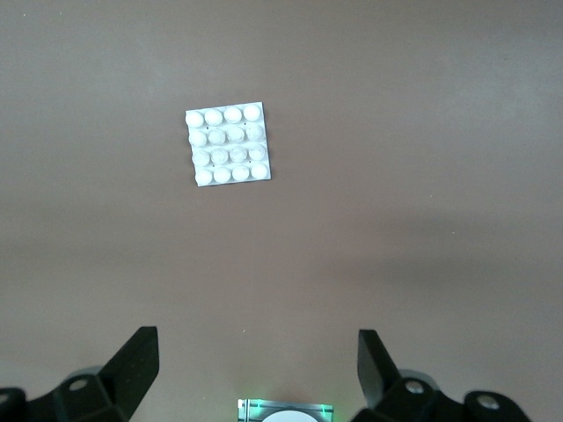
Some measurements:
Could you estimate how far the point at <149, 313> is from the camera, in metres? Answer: 0.655
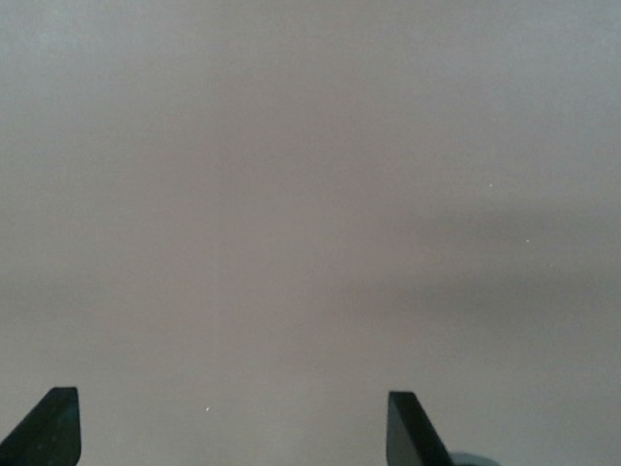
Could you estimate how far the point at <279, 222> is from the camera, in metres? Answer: 0.587
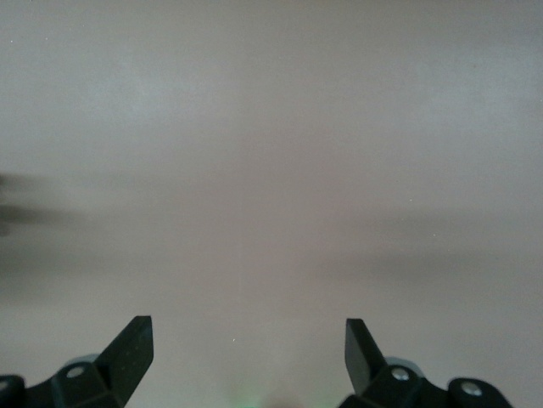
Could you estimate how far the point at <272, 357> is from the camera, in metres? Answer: 0.646
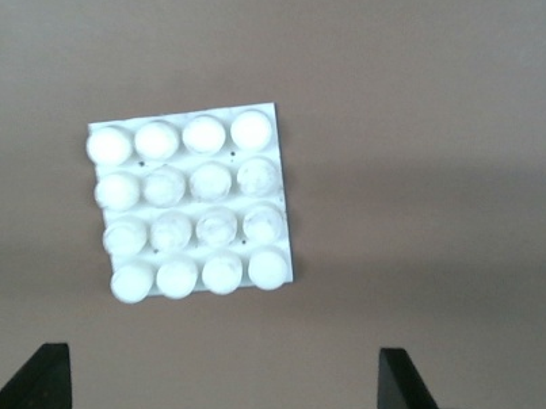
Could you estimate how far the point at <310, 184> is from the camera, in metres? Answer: 0.370
